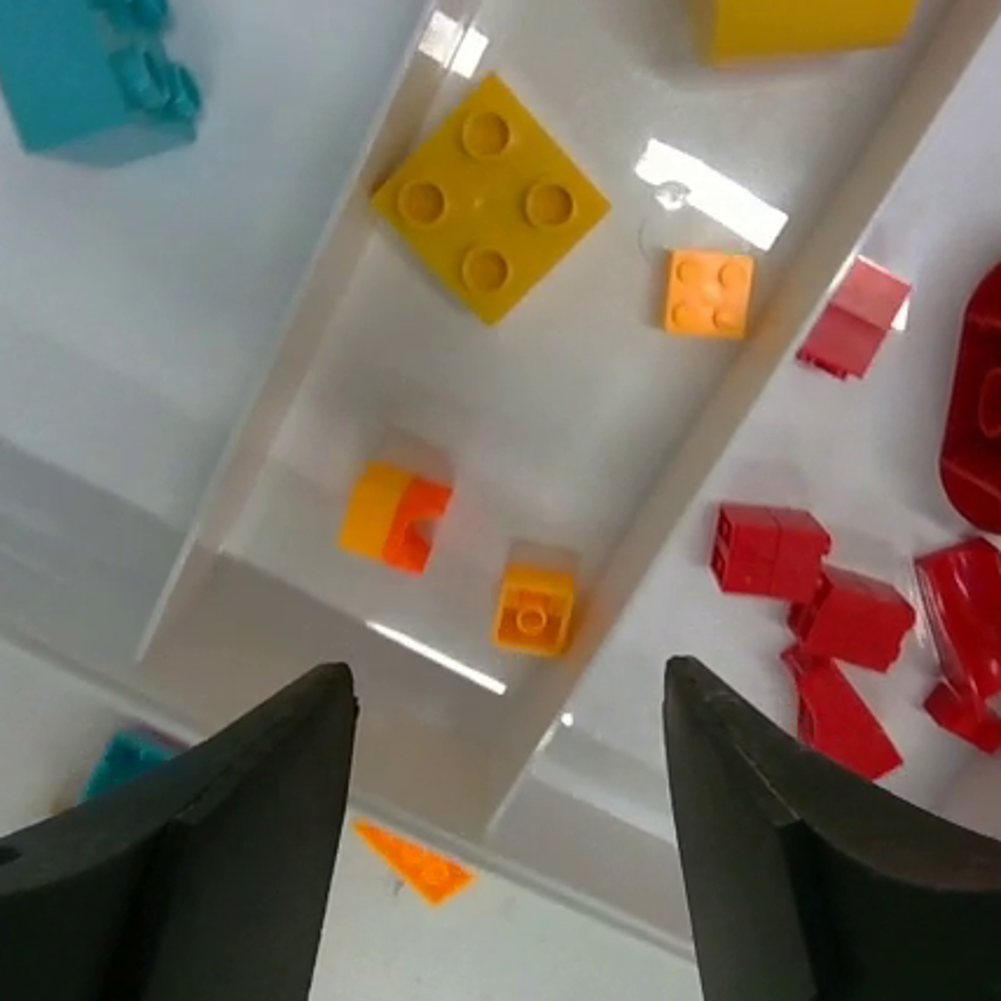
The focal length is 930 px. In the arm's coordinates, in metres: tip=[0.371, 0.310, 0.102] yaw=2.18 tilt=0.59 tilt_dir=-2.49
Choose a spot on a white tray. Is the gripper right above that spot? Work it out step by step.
White tray: at (85, 459)
Where the gripper would land: (524, 580)
Gap right in the picture ≈ -0.096 m
Gap up in the picture ≈ 0.027 m
Picture right, in the arm's axes = (cos(yaw), sin(yaw)) = (cos(2.18), sin(2.18)) = (-0.572, 0.820)
Picture up, in the arm's axes = (-sin(yaw), cos(yaw)) = (-0.820, -0.572)
Move = gap right * picture right + gap up * picture up = -0.096 * (-0.572, 0.820) + 0.027 * (-0.820, -0.572) = (0.033, -0.094) m
Goal = tip + move = (0.371, 0.310) + (0.033, -0.094) = (0.404, 0.216) m
Distance to move = sqrt(0.033^2 + (-0.094)^2) = 0.100 m
Lined up (within 0.02 m)? 0.100 >= 0.02, so no
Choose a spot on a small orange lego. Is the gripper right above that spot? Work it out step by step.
Small orange lego: at (709, 284)
Where the gripper would land: (524, 580)
Gap right in the picture ≈ 0.038 m
Gap up in the picture ≈ 0.061 m
Picture right, in the arm's axes = (cos(yaw), sin(yaw)) = (cos(2.18), sin(2.18)) = (-0.572, 0.820)
Picture up, in the arm's axes = (-sin(yaw), cos(yaw)) = (-0.820, -0.572)
Move = gap right * picture right + gap up * picture up = 0.038 * (-0.572, 0.820) + 0.061 * (-0.820, -0.572) = (-0.072, -0.004) m
Goal = tip + move = (0.371, 0.310) + (-0.072, -0.004) = (0.299, 0.306) m
Distance to move = sqrt((-0.072)^2 + (-0.004)^2) = 0.072 m
Lined up (within 0.02 m)? 0.072 >= 0.02, so no
